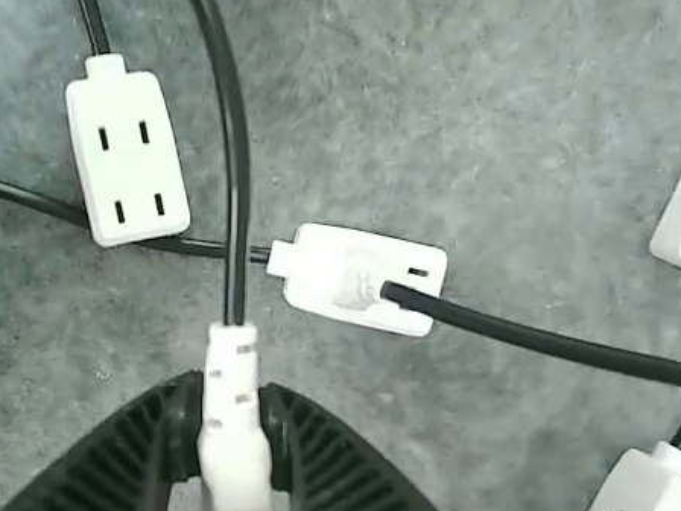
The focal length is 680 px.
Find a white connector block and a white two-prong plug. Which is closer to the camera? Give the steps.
White connector block: pixel (359, 279), depth ≈ 21.7 cm
White two-prong plug: pixel (231, 449), depth ≈ 11.6 cm
Depths: 11.6 < 21.7
Closer to the camera: white two-prong plug
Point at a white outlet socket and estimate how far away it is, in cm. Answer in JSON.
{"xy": [128, 166], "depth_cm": 20.4}
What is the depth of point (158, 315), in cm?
23.3
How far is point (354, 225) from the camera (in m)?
0.236
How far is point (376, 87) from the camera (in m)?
0.230
